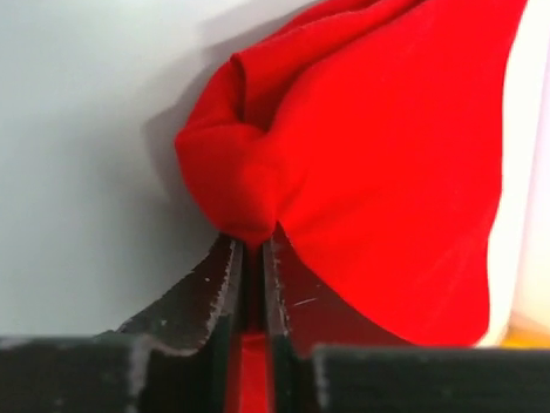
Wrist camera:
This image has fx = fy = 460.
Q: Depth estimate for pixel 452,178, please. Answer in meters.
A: Close to 0.266 m.
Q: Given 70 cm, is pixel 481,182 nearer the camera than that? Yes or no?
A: yes
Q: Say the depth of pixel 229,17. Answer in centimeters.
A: Depth: 15.4 cm.
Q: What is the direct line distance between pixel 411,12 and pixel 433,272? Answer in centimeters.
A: That's roughly 14.0 cm.
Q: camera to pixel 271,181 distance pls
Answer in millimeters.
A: Looks like 140 mm.
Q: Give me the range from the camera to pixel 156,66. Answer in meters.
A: 0.135 m.
